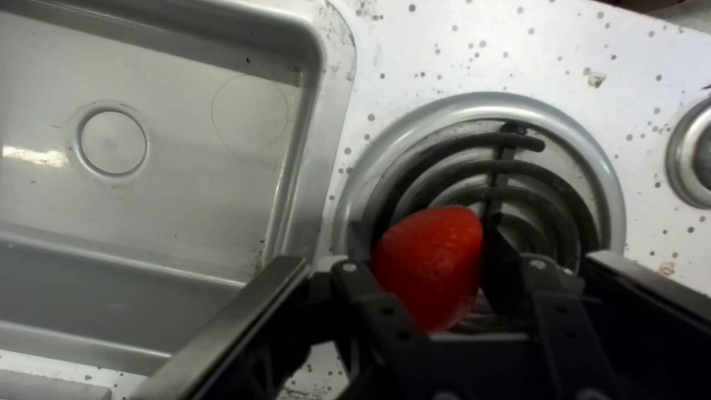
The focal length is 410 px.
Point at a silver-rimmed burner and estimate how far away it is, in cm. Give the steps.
Location: (487, 151)
Endpoints: (352, 171), (619, 186)
Apparent span = sqrt((619 - 352)^2 + (186 - 171)^2) = 267 px
Actual span: about 11.8 cm
Depth = focal length * actual span / apparent span = 410 * 11.8 / 267 = 18.1 cm
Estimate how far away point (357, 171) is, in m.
0.181
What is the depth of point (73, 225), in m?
0.250
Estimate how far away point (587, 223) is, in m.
0.179
